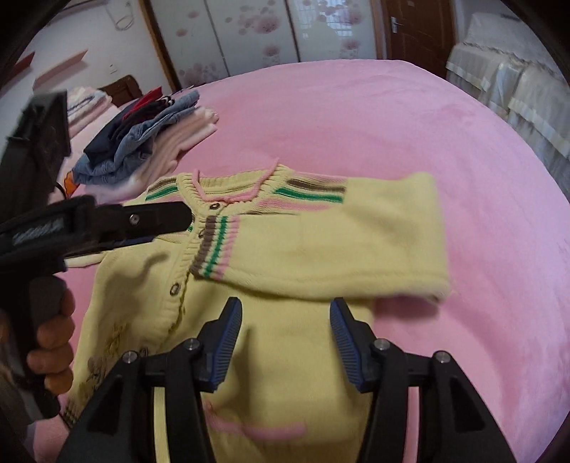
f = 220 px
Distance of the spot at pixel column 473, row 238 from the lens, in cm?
About 14.3 cm
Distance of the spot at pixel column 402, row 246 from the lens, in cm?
About 13.9 cm
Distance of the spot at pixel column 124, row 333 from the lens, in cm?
About 14.2 cm
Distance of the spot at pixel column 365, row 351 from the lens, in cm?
About 7.4 cm
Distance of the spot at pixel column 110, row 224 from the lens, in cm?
About 6.5 cm
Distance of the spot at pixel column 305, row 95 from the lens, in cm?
About 44.4 cm
